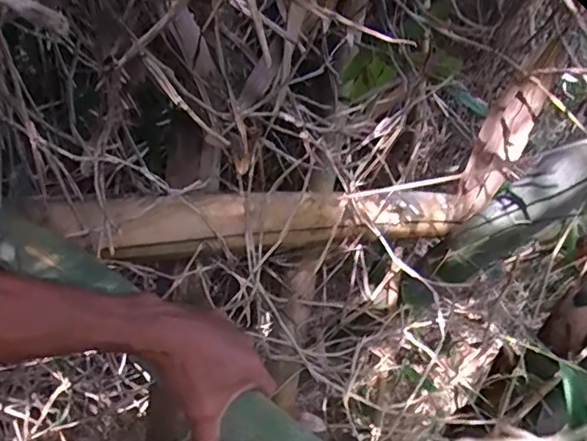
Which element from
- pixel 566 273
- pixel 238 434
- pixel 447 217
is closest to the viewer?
pixel 238 434

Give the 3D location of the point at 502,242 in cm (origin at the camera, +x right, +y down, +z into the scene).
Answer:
(34.2, 3.5, 90.0)

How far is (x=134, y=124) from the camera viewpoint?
2.938 feet

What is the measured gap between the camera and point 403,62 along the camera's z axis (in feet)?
2.573

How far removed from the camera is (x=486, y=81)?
79.8cm

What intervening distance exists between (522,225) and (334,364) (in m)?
0.376

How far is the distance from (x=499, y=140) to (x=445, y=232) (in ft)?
0.836

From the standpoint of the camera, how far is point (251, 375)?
0.445 meters

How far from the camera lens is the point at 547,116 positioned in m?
0.719

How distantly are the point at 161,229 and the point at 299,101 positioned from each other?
22.1cm

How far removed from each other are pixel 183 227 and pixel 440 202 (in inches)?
20.62

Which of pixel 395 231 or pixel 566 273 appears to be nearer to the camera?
pixel 395 231

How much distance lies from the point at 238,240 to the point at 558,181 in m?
0.456

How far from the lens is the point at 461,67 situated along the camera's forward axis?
79.1 centimetres

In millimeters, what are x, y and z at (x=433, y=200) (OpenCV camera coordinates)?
(245, -35, 964)

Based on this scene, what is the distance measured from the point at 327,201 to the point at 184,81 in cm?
30.0

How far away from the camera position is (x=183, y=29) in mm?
509

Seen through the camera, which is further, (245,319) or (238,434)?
(245,319)

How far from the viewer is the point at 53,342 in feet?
1.171

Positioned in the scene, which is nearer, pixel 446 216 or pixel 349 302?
pixel 349 302

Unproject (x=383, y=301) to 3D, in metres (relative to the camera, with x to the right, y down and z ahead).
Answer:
(0.169, 0.152, 1.032)

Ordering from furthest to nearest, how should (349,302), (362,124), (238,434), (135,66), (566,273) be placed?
(566,273) → (349,302) → (362,124) → (135,66) → (238,434)

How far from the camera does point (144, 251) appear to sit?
61.2cm
